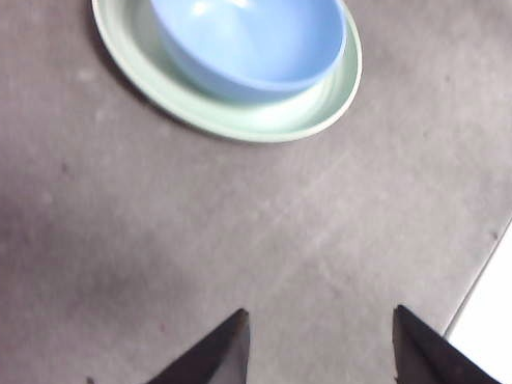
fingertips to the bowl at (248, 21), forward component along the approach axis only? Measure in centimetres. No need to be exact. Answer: 30 centimetres
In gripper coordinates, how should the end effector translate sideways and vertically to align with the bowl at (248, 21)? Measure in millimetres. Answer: 61 millimetres left / 79 millimetres up
